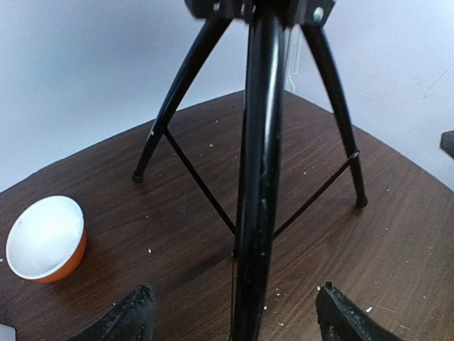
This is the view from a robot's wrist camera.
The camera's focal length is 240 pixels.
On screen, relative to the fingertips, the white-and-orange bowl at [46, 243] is higher.
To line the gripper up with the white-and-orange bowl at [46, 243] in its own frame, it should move 25.0 cm to the left and 9.3 cm down.
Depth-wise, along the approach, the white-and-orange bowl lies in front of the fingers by 11.5 cm.
